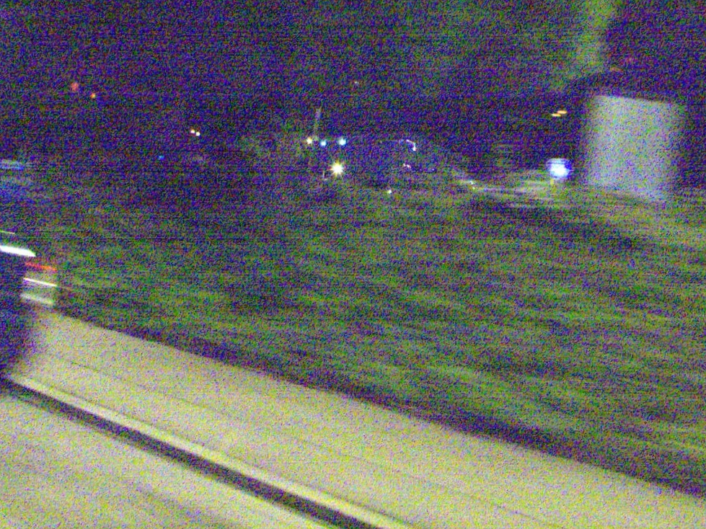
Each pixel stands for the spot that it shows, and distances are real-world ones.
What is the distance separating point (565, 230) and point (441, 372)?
4072mm

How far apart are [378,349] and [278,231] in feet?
11.3

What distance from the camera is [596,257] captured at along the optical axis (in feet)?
32.3

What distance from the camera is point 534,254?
9.92m

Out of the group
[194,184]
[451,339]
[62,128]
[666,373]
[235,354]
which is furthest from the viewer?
[62,128]

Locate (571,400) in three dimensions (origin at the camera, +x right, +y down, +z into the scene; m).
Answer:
(2.04, 1.22, 6.61)

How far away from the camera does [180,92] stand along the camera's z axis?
250 feet

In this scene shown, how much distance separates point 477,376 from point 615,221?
3.97m

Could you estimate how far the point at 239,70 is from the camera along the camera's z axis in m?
11.8

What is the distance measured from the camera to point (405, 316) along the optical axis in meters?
8.97

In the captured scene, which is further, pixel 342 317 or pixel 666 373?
pixel 342 317

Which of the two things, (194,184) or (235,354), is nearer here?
(235,354)

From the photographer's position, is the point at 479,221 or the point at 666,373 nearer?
the point at 666,373

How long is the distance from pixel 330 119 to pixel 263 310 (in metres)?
11.4

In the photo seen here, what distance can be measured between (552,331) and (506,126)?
24.9 ft

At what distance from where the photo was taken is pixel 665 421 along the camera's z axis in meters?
6.54

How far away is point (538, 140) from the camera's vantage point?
21.3 m

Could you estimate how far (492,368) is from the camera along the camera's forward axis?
25.5 feet

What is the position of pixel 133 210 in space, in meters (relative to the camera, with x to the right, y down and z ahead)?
(-4.16, -0.98, 13.60)

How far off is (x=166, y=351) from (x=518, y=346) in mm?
4276

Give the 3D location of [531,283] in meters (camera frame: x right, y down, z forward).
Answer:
(2.36, 0.24, 9.36)

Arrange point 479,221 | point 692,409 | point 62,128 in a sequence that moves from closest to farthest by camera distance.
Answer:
point 692,409
point 479,221
point 62,128

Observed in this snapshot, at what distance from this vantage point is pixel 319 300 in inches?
379
